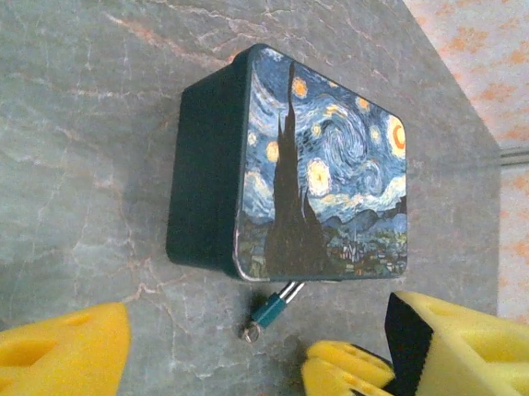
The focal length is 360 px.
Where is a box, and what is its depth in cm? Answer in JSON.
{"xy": [289, 176], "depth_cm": 20.4}
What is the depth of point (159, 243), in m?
0.23
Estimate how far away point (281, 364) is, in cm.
28.5
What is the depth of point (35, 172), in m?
0.19
